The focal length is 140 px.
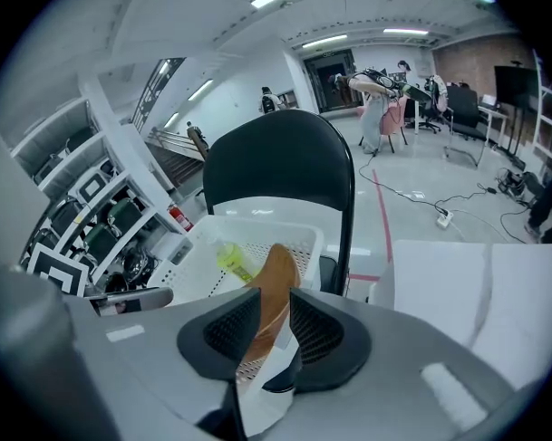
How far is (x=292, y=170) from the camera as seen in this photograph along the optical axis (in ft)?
0.857

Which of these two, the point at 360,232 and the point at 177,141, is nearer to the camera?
the point at 360,232

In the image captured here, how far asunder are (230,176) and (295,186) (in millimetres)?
193

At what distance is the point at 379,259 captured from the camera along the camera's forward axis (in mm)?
675

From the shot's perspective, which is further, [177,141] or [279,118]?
[177,141]

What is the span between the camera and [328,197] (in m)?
0.234

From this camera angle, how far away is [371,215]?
2.998 feet

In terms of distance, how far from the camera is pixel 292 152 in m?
0.246

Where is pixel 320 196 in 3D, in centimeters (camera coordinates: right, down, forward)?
(8.2, -4.3, 24.4)

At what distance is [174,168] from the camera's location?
11.097 feet

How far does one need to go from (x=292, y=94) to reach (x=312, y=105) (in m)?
1.418

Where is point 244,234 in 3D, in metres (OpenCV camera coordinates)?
(-0.078, 0.034, 0.332)

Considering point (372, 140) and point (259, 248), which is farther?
point (372, 140)

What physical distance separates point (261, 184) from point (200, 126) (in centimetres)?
579.1

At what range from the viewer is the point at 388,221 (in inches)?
32.16

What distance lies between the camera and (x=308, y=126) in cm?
21.2

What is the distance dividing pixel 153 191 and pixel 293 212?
5.237 feet

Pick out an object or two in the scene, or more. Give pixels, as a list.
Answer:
- counter [474,274]
